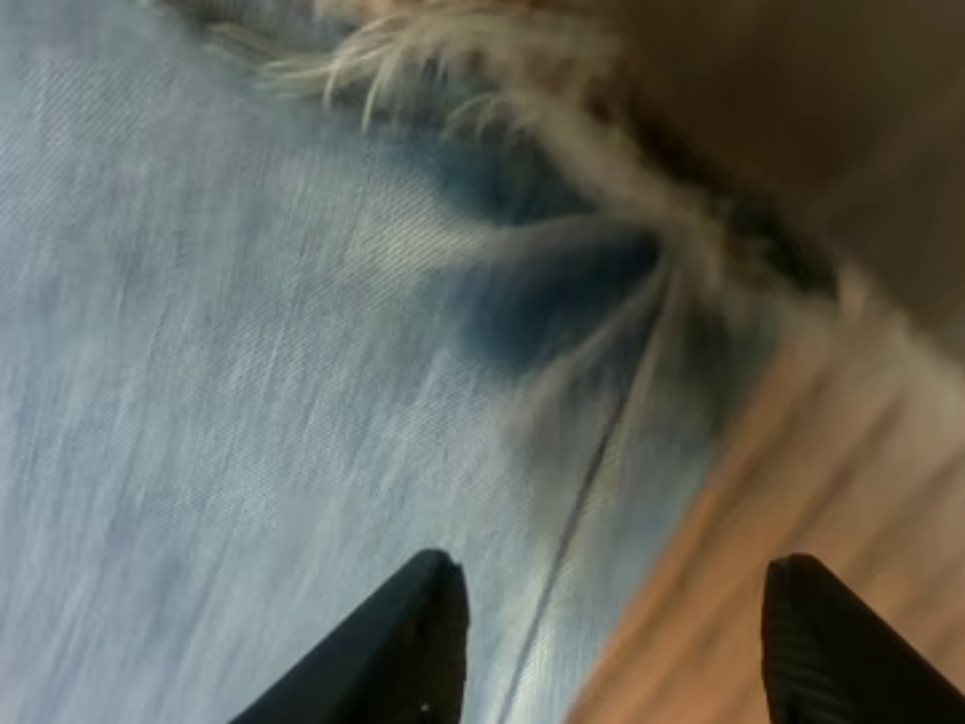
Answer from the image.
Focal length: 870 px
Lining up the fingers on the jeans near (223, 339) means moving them 5.4 cm left and 1.3 cm up.
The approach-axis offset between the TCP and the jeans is 3.5 cm.
